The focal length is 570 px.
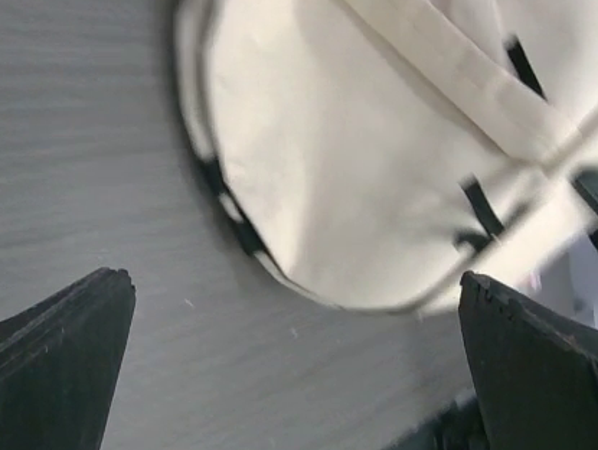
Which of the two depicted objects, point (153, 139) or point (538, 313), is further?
point (153, 139)

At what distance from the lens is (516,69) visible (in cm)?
38.5

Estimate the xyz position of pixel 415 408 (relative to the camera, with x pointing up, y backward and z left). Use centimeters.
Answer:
(-16.9, -52.4, -10.8)

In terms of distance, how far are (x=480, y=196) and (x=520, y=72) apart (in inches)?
3.63

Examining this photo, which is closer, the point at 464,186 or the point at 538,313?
the point at 538,313

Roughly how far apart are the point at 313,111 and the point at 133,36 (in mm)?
132

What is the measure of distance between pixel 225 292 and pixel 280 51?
6.66 inches

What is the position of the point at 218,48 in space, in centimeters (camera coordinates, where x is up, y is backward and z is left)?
(11.0, -35.0, 5.0)

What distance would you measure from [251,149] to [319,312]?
145 millimetres

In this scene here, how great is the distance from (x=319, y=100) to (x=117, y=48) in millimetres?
143

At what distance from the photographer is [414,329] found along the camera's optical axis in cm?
52.6

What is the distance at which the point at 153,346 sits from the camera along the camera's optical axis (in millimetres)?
346

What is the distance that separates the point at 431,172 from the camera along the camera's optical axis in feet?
1.29

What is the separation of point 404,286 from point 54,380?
0.968 feet

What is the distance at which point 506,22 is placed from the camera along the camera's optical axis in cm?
40.0

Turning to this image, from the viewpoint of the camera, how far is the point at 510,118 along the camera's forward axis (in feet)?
1.24

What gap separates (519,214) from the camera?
36.7cm

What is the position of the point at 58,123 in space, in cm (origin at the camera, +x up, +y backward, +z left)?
(5.6, -30.9, 13.2)

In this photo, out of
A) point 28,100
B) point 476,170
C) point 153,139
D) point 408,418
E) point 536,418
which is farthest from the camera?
point 408,418

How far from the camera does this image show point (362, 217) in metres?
0.39

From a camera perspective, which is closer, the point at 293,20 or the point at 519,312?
the point at 519,312

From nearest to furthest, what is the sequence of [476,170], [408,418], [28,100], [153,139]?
[28,100] → [153,139] → [476,170] → [408,418]

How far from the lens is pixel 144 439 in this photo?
1.120ft
